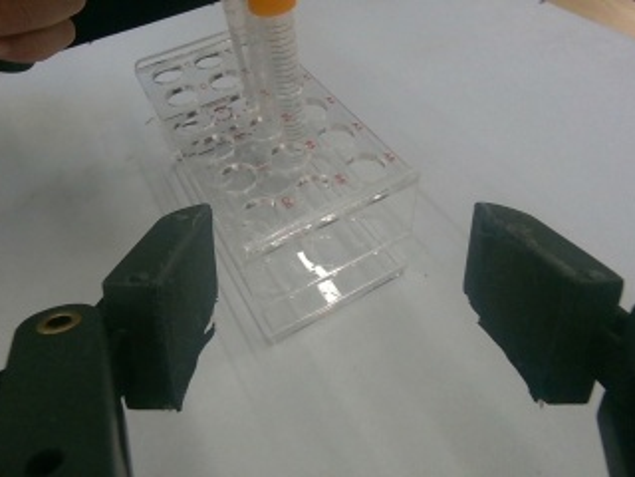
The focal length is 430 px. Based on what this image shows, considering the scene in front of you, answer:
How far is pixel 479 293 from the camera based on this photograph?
0.097 meters

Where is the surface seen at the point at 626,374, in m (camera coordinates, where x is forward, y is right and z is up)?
(0.067, 0.048, -0.021)

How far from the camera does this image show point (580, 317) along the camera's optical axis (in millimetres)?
73

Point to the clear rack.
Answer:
(288, 209)

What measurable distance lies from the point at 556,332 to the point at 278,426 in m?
0.141

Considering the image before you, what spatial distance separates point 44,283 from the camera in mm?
239

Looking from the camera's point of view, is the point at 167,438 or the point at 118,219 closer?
the point at 167,438

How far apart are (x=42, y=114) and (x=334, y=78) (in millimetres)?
233

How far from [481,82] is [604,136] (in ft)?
0.304

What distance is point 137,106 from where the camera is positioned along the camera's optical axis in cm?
33.5

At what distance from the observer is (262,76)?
22.4 cm

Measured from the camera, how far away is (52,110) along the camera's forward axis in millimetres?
339

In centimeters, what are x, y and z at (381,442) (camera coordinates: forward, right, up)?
(18.0, 2.7, -8.5)

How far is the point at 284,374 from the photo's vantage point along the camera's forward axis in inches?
7.86

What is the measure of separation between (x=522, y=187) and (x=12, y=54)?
10.72 inches

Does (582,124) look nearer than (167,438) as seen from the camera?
No

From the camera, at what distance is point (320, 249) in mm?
240

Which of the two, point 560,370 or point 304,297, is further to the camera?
point 304,297
